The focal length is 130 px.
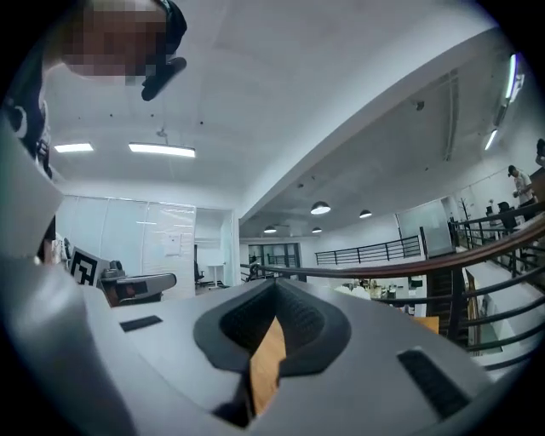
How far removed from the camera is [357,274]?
954mm

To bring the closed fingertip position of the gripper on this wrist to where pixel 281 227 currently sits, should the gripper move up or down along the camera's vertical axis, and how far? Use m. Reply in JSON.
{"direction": "down", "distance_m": 0.518}

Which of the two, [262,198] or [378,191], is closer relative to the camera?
[262,198]

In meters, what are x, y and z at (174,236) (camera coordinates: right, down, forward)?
(-2.345, 0.457, 2.592)

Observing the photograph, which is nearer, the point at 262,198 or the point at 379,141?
the point at 262,198

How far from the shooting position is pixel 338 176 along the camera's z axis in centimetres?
454.7

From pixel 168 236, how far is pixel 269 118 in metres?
3.503

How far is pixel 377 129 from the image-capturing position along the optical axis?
246.6 centimetres

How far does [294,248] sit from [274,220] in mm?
3522

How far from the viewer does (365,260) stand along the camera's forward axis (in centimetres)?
641.9

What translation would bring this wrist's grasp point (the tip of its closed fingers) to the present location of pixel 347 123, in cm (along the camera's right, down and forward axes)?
(65.8, -88.8, 80.8)

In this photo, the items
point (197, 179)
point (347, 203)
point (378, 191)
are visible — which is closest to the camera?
point (197, 179)

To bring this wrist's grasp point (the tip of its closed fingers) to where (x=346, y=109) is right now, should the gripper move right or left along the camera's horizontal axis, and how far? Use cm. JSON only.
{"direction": "right", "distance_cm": 66.4}

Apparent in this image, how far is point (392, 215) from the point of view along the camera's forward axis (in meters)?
5.251

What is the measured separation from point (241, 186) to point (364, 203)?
21.109ft

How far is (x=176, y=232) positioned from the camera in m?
2.633

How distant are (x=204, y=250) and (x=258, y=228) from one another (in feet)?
10.051

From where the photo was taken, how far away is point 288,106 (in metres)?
1.778

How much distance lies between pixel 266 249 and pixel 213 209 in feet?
18.669

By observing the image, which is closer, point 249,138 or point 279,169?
point 279,169

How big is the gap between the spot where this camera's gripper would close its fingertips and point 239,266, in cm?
340.3

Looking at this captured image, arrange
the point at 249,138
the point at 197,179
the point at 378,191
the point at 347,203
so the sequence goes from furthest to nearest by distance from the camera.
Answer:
1. the point at 347,203
2. the point at 378,191
3. the point at 197,179
4. the point at 249,138

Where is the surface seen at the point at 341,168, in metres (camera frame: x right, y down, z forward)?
(2.389, -1.727, 4.086)

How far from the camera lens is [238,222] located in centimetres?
342.1

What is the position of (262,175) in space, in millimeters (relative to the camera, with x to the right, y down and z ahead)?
(-221, -792, 2401)

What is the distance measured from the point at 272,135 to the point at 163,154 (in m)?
2.615

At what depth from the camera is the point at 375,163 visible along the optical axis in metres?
3.727
